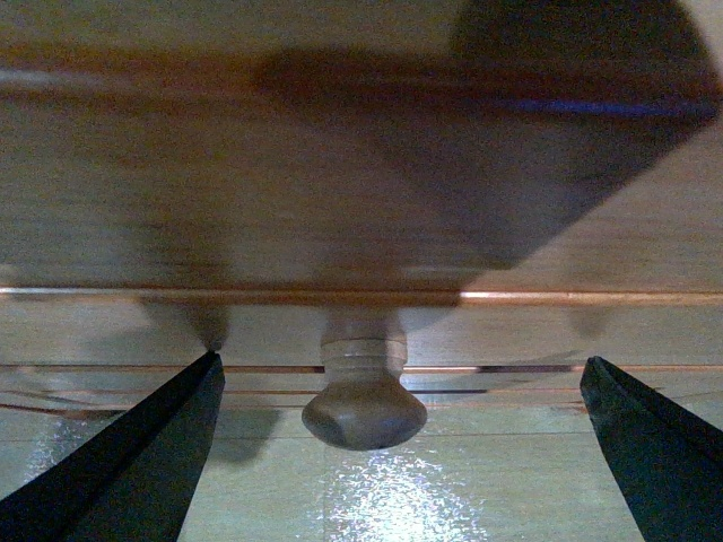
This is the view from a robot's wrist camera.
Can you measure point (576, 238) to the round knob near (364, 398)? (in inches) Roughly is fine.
2 inches
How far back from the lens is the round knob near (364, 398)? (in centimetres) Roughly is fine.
9 centimetres
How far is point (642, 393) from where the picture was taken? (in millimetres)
86 millimetres
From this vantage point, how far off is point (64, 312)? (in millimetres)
77 millimetres
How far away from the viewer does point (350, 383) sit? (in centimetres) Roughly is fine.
10 centimetres
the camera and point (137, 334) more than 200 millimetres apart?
no
